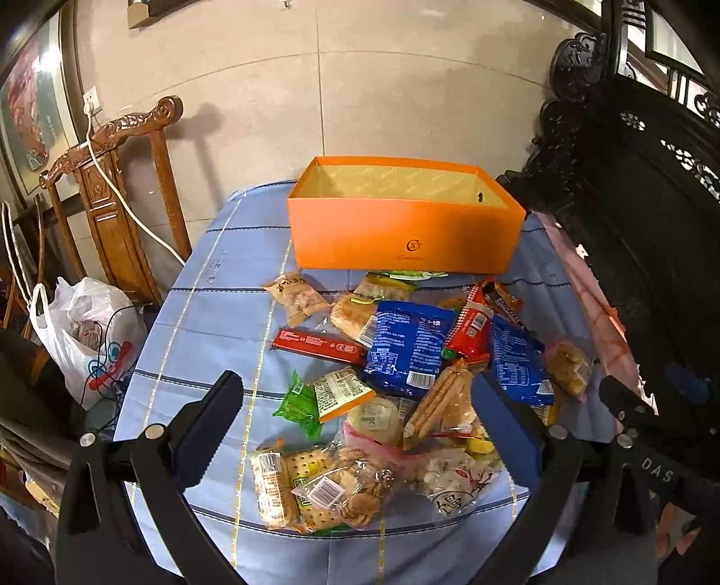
From the red bar at (x=315, y=344) to the blue checked cloth at (x=216, y=315) it is 184 mm.
Seen from the camera, the open orange box at (x=405, y=234) lies at a depth of 392 mm.
From the viewpoint of this photo, the red bar at (x=315, y=344) is 372 mm away.
The vector from the wooden chair at (x=120, y=240) to the spot at pixel (x=121, y=346) has a length of 301 mm.
The estimated depth of the wooden chair at (x=120, y=240) from the camera is 564 mm.
The spot at pixel (x=321, y=518) has a depth from the camera of 226 mm.
The camera is separated from the blue checked cloth at (x=216, y=315) by 417 mm.
Looking at the spot at pixel (x=121, y=346) and the spot at pixel (x=357, y=223), what sits nearer the lens is the spot at pixel (x=357, y=223).
